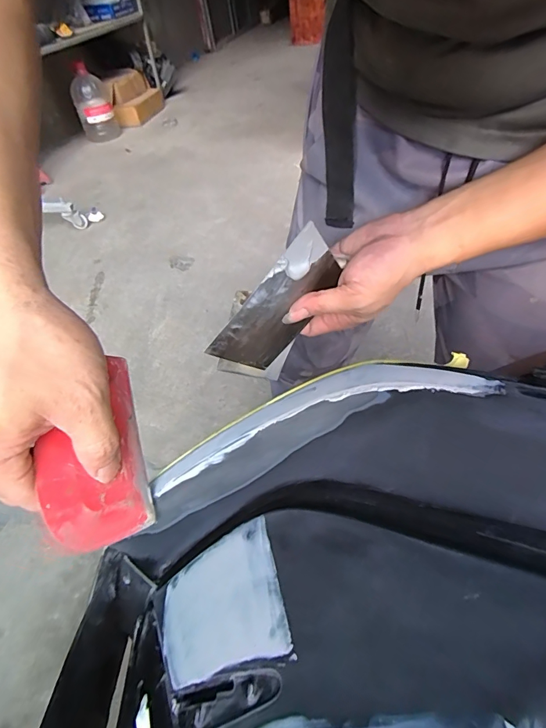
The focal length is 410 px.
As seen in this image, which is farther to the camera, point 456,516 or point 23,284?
point 23,284

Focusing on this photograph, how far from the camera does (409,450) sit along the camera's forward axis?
0.593ft

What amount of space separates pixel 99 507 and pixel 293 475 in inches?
4.40

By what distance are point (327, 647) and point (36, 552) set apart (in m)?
0.968

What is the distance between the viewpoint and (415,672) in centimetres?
13.3

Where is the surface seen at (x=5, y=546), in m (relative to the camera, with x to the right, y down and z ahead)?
(-0.604, 0.411, 0.932)

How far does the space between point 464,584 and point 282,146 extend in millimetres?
2658

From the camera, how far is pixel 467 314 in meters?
0.461

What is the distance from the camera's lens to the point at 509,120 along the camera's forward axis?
13.54 inches

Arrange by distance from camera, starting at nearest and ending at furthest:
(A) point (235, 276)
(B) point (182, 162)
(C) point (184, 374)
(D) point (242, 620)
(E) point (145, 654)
(D) point (242, 620) < (E) point (145, 654) < (C) point (184, 374) < (A) point (235, 276) < (B) point (182, 162)

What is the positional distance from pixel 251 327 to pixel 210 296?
1.132 m

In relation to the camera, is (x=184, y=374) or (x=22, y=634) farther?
(x=184, y=374)

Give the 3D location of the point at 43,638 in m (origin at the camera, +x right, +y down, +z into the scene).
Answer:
(-0.441, 0.528, 0.792)

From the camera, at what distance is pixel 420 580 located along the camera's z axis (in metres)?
0.147

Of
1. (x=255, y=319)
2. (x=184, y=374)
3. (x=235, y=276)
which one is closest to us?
(x=255, y=319)

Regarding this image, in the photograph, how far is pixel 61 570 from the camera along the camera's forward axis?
867mm

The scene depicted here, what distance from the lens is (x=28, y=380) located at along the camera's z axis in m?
0.188

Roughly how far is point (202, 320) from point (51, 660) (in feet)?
3.125

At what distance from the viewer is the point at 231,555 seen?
221 mm

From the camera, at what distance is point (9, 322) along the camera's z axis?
7.47 inches

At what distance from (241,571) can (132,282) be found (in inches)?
58.45

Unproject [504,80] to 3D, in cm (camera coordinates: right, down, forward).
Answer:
(16.8, -20.6, 29.9)

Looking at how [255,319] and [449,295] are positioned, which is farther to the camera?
[449,295]
